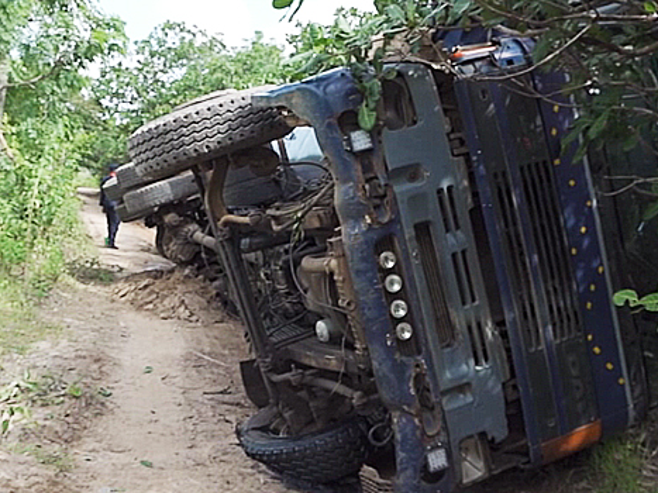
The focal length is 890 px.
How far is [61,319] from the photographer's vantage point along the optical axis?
26.9ft

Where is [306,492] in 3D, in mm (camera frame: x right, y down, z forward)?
(-117, 1271, 4620)

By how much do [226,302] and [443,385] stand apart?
5.34 metres

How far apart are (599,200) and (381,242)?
1.04 metres

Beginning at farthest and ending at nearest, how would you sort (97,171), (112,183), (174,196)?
(97,171) → (112,183) → (174,196)

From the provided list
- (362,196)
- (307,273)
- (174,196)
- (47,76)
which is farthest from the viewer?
(47,76)

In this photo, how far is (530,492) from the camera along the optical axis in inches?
165

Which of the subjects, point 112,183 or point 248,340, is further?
point 112,183

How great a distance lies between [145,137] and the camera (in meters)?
4.58

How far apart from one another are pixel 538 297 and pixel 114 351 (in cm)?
444

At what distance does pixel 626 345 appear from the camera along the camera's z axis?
3978 millimetres

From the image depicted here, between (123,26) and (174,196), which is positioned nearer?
(174,196)

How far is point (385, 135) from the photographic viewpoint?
360 centimetres

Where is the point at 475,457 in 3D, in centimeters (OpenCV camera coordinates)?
(61, 88, 373)

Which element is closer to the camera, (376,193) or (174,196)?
(376,193)

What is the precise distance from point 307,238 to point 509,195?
126 centimetres

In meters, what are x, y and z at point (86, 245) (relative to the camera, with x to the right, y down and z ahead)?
(-3.60, -0.01, 13.20)

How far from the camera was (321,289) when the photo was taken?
427cm

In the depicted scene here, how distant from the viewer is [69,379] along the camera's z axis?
6.16 m

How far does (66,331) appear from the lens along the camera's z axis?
7679 mm

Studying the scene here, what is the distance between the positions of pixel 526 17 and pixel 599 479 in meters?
2.25

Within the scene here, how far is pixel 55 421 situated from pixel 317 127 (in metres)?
2.80

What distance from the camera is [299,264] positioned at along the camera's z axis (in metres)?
4.70
